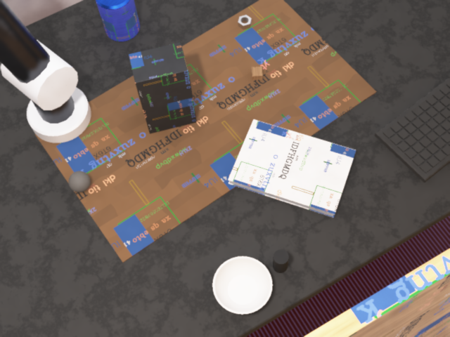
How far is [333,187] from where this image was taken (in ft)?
3.973

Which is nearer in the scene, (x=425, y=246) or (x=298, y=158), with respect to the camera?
(x=298, y=158)

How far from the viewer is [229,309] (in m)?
1.102

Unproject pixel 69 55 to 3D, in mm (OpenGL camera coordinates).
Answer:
(-325, 238, -1397)

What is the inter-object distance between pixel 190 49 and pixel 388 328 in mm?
827

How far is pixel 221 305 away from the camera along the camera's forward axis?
110.6 centimetres

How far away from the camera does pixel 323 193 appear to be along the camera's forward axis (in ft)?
3.957

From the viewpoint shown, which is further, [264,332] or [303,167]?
[264,332]

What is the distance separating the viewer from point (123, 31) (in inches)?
54.09

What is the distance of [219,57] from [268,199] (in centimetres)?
33.6

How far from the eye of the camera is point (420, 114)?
1.277 m

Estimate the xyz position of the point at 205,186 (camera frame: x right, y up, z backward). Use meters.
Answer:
(-0.036, -0.033, -1.240)

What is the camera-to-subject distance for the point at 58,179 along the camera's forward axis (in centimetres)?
126.4

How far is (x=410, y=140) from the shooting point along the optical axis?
1.249 m

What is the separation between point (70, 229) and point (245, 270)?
328 millimetres

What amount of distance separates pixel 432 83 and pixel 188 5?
54.0 centimetres

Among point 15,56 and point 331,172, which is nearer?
point 15,56
